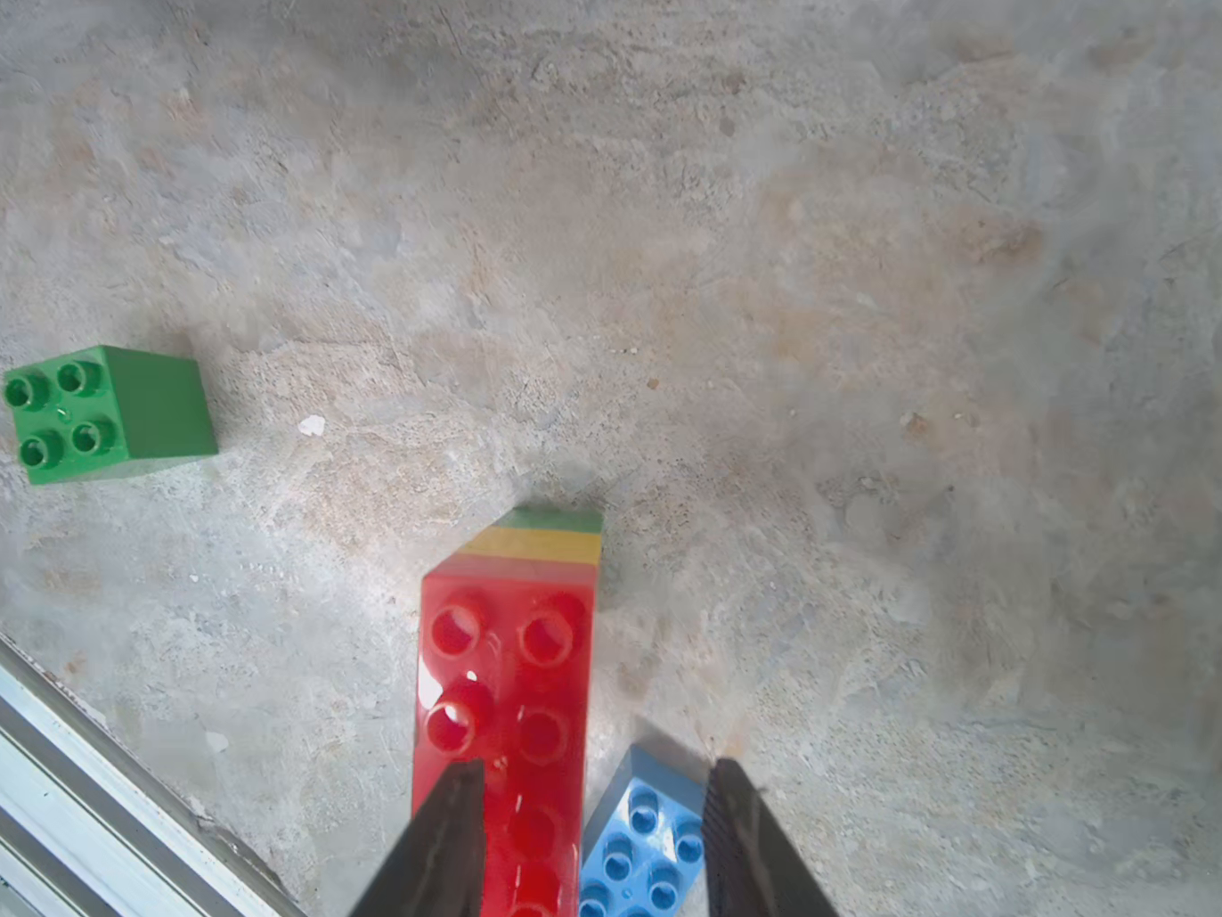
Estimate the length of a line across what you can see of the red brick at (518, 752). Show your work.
Physical size ≈ 3.3 cm
Opposite edges: (415, 746), (583, 756)
Size in the image = sqrt((583 - 415)^2 + (756 - 746)^2) = 168 px
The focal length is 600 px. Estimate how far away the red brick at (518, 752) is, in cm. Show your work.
Depth = focal length * physical size / size in the image = 600 * 3.3 / 168 = 11.8 cm
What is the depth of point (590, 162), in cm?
20.2
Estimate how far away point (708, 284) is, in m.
0.20
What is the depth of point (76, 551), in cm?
21.5
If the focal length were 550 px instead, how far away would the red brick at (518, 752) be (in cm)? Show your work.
Depth = focal length * physical size / size in the image = 550 * 3.3 / 168 = 10.8 cm
